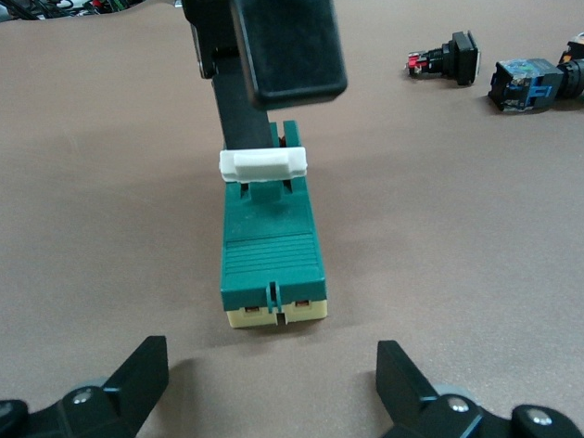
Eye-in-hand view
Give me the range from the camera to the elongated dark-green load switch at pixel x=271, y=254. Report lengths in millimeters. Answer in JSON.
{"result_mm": 155}
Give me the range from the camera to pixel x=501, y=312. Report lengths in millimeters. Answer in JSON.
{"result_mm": 160}
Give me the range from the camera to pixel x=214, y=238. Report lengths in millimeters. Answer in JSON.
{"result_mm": 207}
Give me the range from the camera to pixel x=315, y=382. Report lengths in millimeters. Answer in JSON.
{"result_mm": 143}
